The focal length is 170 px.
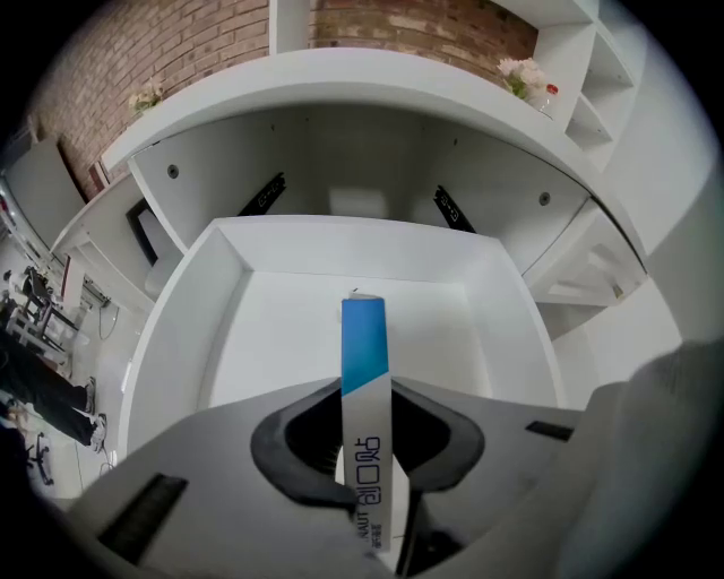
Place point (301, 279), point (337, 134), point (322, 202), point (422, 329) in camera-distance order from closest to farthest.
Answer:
point (422, 329)
point (301, 279)
point (337, 134)
point (322, 202)

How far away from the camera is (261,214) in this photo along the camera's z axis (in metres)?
0.28

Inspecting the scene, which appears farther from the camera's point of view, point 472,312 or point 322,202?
point 322,202

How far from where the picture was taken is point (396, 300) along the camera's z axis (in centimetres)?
20.8

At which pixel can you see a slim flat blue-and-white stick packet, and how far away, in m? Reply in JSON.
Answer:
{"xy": [364, 373], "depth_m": 0.078}

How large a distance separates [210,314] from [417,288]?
25.3 centimetres

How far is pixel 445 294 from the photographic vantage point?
21.8cm

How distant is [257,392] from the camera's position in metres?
0.14

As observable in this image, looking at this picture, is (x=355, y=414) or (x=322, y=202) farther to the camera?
(x=322, y=202)

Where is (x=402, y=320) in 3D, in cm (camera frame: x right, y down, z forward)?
(4.4, 3.5, 19.5)

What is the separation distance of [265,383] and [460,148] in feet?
1.59

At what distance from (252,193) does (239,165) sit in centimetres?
5.8

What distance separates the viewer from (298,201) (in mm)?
445

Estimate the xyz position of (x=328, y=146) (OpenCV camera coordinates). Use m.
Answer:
(-0.090, -0.367, 0.356)

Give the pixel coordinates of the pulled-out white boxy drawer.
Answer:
(181, 317)

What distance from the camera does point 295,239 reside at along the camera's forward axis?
0.17 m

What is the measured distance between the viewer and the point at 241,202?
0.22 meters

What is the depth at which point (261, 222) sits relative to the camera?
157mm

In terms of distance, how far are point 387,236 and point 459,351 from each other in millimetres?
153
